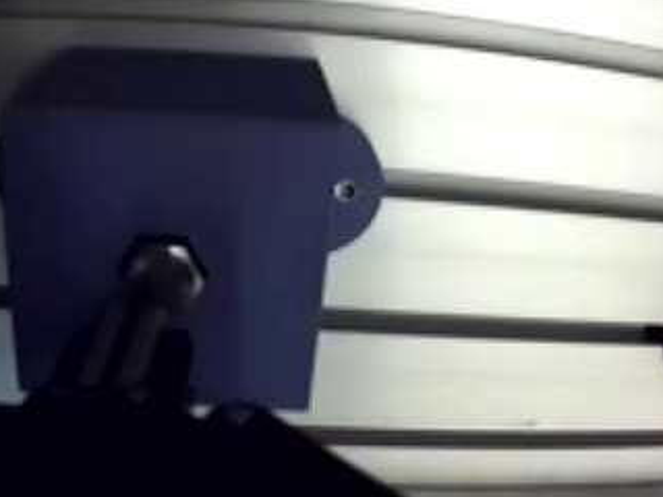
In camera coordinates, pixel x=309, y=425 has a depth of 29.4 centimeters.
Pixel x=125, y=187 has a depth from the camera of 16.8 centimeters.
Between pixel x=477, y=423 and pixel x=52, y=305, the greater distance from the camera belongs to pixel x=477, y=423.
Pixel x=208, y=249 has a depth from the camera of 17.6 centimeters.
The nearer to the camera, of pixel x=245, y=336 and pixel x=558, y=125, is pixel x=245, y=336.
